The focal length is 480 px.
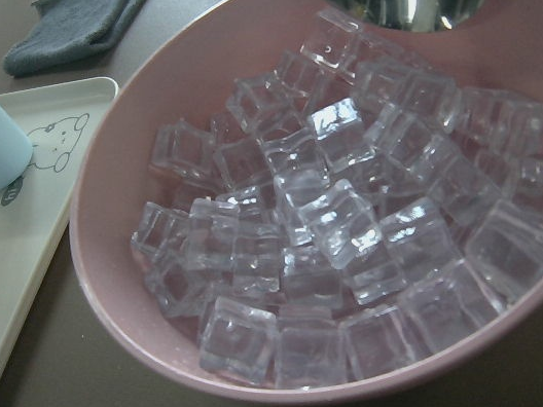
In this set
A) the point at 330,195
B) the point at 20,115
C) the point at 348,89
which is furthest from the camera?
the point at 20,115

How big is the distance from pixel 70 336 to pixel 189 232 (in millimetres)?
135

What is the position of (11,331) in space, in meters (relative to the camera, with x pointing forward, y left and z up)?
(0.287, 0.153, -0.075)

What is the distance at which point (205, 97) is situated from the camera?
24.7 cm

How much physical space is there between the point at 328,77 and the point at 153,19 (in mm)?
265

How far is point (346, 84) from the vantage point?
0.248 m

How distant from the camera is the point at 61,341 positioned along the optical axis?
0.922 feet

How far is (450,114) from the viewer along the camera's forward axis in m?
0.203

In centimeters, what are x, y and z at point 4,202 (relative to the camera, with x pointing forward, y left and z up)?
(37.1, 20.3, 0.0)

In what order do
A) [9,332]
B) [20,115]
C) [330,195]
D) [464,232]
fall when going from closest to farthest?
[464,232]
[330,195]
[9,332]
[20,115]

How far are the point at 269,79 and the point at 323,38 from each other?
3.9cm

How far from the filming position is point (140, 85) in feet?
0.777

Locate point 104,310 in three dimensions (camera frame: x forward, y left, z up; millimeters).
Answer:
(157, 54, -35)

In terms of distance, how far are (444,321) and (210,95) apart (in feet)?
0.534

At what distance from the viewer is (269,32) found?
10.06 inches

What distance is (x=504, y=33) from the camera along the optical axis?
0.193 meters

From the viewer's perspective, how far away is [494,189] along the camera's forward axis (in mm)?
175

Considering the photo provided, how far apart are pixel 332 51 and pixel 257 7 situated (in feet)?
0.150

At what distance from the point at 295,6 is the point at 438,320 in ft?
0.589

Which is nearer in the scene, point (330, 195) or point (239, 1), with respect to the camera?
point (330, 195)

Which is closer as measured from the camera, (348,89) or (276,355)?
(276,355)

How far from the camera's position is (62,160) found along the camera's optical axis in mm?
375
